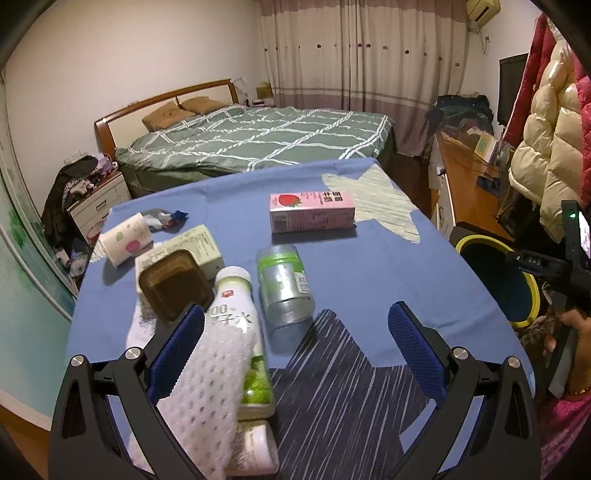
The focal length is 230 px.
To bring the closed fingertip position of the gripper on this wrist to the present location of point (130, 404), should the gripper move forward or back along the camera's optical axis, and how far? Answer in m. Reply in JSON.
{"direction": "back", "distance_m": 0.091}

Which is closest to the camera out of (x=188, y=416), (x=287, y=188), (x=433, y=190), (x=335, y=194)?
(x=188, y=416)

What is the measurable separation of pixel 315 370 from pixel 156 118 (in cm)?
247.0

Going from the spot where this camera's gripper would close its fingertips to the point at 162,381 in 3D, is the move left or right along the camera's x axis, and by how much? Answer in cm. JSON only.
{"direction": "left", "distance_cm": 4.7}

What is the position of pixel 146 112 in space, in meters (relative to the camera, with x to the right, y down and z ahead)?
(-1.495, -1.333, 1.666)

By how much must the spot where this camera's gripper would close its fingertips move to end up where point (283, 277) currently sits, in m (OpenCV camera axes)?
(-0.009, -0.003, 0.080)

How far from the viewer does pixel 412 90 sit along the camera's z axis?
204.3 cm

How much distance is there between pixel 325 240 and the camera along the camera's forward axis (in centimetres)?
31.8

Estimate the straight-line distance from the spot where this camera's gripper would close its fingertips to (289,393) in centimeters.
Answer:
10.5

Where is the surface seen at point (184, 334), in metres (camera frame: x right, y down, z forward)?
(-0.049, 0.040, 0.087)

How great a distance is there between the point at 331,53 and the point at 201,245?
3.234 m

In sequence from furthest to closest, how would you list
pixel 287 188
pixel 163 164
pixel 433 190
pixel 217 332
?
pixel 433 190 > pixel 163 164 > pixel 287 188 > pixel 217 332

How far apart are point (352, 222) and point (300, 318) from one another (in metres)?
0.170

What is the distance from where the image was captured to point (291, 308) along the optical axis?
0.677 feet

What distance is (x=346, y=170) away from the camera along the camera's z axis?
0.457m

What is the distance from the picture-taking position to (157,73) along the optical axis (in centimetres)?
159.1

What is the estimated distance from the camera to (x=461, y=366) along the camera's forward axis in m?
0.054

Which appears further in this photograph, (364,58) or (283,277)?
(364,58)

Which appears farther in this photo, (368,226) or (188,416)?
(368,226)

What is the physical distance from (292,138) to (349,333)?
1.286 m

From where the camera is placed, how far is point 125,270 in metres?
0.291

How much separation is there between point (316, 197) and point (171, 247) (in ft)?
0.720

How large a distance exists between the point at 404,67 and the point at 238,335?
3.164 m

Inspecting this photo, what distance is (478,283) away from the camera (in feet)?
0.775

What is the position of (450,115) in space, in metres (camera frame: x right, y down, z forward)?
(1.477, -1.208, 1.491)

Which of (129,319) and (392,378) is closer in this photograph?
(392,378)

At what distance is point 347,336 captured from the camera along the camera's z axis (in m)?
0.210
